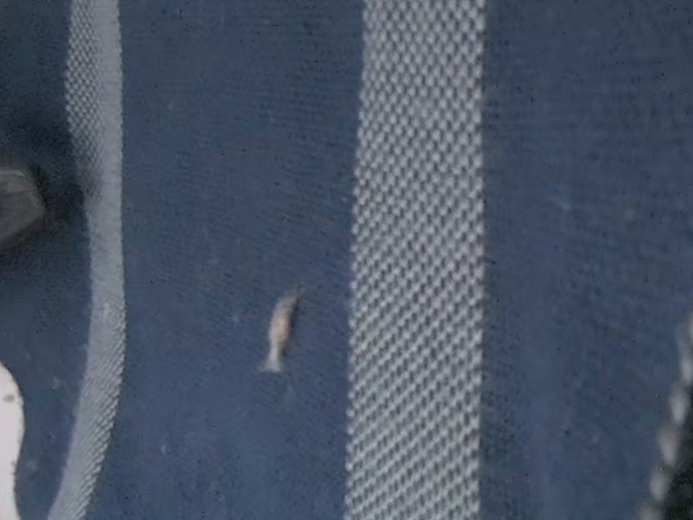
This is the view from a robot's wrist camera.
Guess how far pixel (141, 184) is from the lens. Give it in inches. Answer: 7.6
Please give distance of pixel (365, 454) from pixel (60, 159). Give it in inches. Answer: 6.0
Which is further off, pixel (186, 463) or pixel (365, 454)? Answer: pixel (186, 463)
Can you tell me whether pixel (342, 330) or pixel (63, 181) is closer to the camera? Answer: pixel (342, 330)
